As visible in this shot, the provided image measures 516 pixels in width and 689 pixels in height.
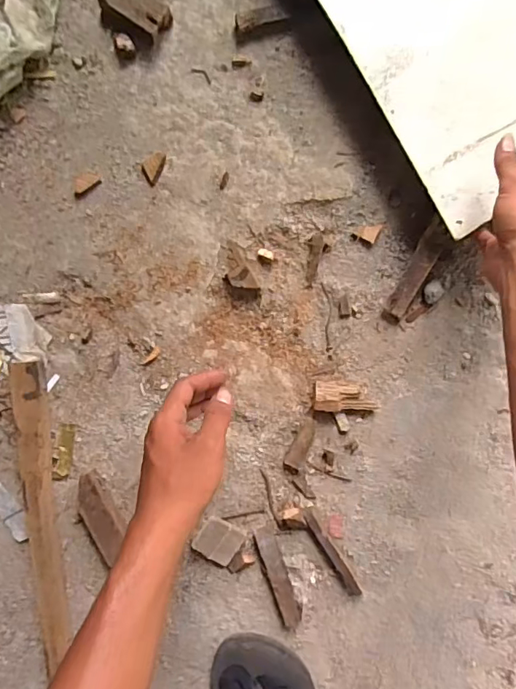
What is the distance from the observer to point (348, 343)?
55.1 centimetres

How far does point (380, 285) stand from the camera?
21.48 inches

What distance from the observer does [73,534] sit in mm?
561

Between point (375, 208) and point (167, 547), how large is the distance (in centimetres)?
38.8

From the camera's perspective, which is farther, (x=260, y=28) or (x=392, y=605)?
(x=392, y=605)

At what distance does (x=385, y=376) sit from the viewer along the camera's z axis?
55.2 cm

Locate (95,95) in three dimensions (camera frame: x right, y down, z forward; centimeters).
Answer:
(-16.1, -24.5, 51.3)

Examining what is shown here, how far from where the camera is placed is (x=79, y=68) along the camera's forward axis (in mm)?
509

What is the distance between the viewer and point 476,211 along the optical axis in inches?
19.39

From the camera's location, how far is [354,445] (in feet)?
1.81

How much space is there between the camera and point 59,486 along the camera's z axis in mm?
544

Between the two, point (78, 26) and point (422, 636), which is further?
point (422, 636)

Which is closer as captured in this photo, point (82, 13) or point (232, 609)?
point (82, 13)

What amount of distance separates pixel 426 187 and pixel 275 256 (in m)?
0.16

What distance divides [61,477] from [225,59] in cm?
46.5

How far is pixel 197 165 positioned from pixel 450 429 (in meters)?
0.39

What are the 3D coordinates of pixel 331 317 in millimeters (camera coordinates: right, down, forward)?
(80, -28, 549)

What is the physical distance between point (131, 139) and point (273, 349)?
0.26 metres

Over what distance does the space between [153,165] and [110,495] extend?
343 mm

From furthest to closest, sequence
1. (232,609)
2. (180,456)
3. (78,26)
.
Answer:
(232,609) > (78,26) > (180,456)

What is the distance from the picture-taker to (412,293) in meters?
0.54

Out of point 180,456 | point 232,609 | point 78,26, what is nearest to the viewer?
point 180,456

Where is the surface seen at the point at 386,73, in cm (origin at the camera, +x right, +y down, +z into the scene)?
(11.9, -25.0, 47.9)
